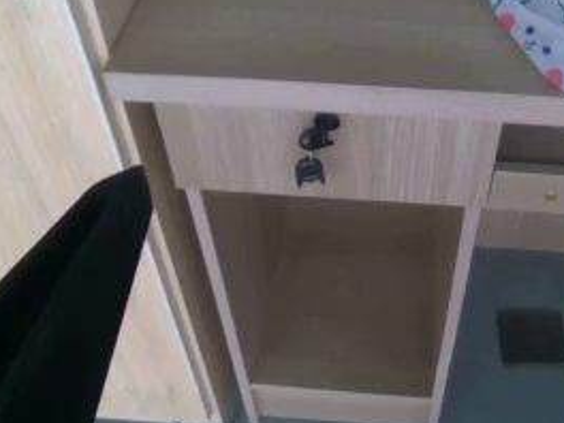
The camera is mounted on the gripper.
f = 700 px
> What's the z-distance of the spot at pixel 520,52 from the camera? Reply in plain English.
21.2in.
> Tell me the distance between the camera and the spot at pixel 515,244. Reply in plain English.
46.8in.
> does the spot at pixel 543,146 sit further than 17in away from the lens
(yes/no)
Yes.
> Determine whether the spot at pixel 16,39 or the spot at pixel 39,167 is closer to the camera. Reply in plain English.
The closer one is the spot at pixel 16,39.
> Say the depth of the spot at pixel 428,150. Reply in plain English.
The camera is 22.6in from the spot at pixel 428,150.
